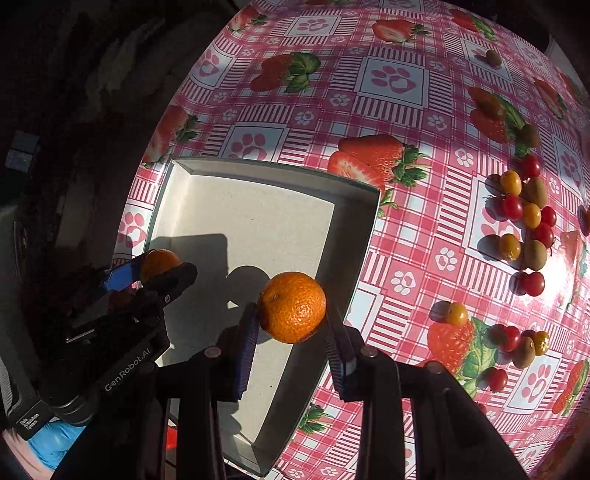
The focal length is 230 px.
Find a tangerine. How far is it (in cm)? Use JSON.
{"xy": [291, 302], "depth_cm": 10.5}
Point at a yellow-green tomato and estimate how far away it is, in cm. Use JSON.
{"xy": [457, 315], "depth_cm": 13.0}
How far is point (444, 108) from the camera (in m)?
0.151
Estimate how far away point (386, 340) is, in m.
0.161
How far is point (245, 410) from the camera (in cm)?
19.4
